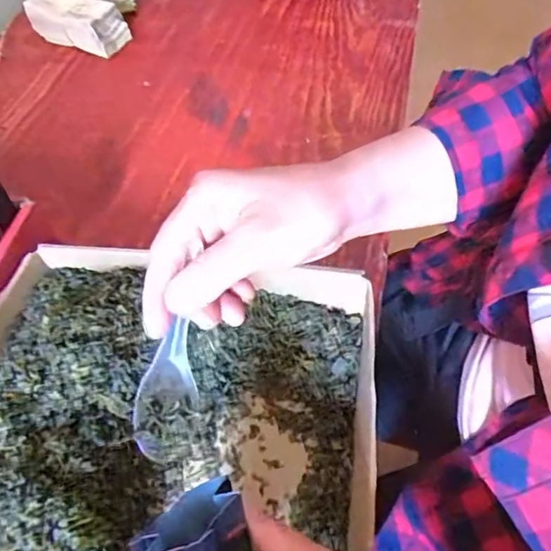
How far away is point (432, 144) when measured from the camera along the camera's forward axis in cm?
33.0

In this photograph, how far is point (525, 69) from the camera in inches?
13.90

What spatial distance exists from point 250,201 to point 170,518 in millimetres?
156

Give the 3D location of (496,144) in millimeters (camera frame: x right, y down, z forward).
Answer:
(143, -85, 335)

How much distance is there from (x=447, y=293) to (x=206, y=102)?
0.375m

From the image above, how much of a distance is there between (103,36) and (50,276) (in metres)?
0.417

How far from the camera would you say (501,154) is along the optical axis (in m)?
0.336

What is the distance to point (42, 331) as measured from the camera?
366 mm

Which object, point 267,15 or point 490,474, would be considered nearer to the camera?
point 490,474

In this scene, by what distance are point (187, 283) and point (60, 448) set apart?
163 millimetres

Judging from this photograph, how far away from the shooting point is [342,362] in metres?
0.403

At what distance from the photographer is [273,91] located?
63.6 cm

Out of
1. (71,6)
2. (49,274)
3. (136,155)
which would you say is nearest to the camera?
(49,274)

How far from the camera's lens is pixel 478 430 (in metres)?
0.380

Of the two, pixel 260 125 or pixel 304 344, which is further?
pixel 260 125

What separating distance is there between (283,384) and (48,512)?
179 millimetres

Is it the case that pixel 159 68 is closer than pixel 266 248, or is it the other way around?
pixel 266 248

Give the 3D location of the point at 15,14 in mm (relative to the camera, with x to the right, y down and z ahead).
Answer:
(-395, -398, 806)

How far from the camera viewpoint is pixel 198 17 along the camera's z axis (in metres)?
0.733

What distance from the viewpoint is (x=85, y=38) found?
0.707 m

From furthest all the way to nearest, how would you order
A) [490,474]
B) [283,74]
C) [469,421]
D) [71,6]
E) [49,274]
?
[71,6]
[283,74]
[49,274]
[469,421]
[490,474]

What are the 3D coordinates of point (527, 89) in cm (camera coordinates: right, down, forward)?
(16.7, -12.3, 34.0)

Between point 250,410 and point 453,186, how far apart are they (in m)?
0.227
